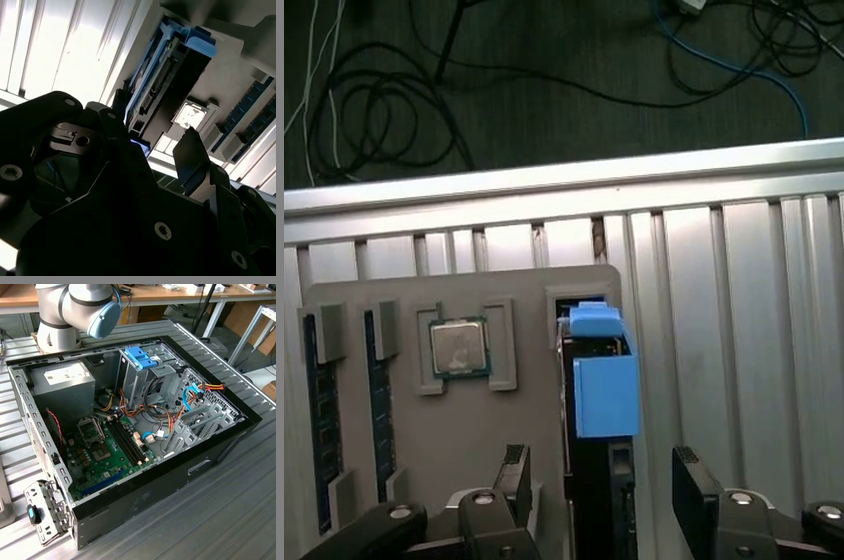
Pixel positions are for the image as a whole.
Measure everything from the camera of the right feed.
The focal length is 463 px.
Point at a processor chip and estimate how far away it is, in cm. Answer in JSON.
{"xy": [458, 348], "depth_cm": 29.0}
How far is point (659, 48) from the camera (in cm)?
113.8
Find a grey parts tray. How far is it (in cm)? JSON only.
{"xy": [499, 414], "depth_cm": 30.2}
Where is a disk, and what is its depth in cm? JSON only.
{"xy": [601, 391], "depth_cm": 14.9}
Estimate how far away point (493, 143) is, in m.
1.140
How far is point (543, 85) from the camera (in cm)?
113.9
